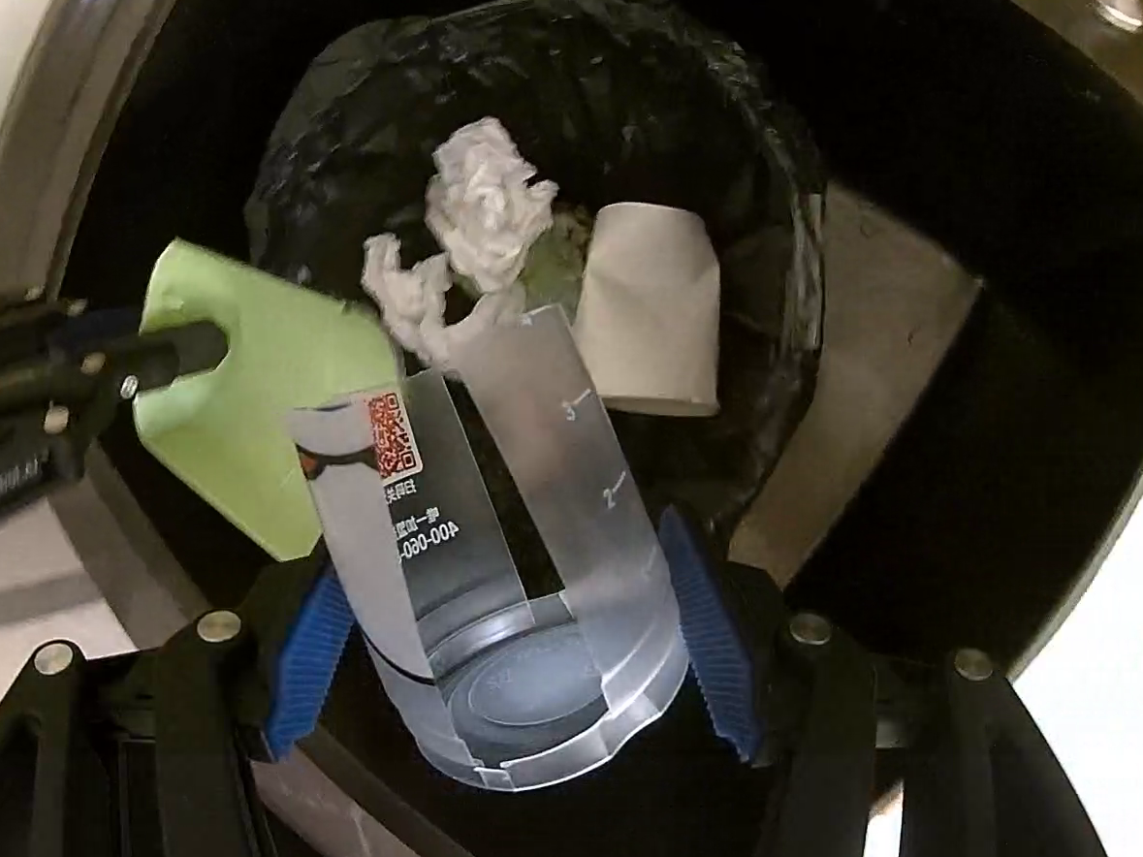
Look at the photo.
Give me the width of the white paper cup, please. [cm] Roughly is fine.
6 centimeters
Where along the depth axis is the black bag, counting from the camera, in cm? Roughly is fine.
23 centimeters
